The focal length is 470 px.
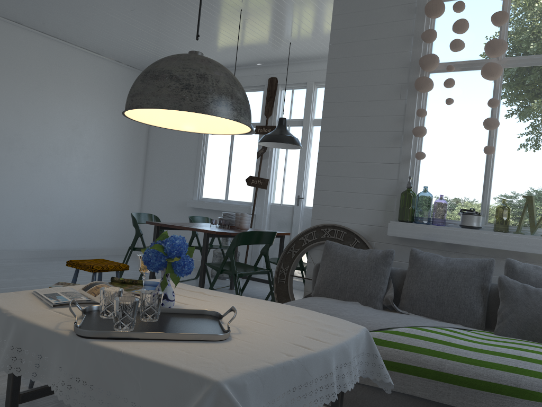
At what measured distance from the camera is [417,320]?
10.8 feet

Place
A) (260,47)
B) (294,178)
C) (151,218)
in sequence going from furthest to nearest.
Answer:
(294,178)
(260,47)
(151,218)

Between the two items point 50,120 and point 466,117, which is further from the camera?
point 50,120

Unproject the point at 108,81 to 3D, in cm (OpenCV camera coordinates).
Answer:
(-302, -243, 873)

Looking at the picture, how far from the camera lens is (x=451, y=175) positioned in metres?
4.12

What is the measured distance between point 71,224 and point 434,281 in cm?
679

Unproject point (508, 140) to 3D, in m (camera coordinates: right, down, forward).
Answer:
(1.97, -0.59, 3.89)

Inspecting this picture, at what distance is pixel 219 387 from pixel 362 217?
3.30 meters

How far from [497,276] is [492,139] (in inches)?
44.9

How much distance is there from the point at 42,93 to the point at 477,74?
6.67m

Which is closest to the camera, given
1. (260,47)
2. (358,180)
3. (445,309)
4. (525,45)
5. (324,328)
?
(324,328)

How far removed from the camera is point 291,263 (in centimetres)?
476

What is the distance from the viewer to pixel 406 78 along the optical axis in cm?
431

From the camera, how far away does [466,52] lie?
411 cm

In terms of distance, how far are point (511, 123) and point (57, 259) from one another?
7008 mm

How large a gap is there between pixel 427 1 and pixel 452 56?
1.84 ft

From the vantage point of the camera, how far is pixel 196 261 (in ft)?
28.6

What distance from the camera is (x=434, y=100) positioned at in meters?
4.23

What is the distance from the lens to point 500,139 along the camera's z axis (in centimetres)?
392

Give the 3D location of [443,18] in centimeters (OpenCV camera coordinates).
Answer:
(155, -174, 422)

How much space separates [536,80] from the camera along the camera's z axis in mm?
3794
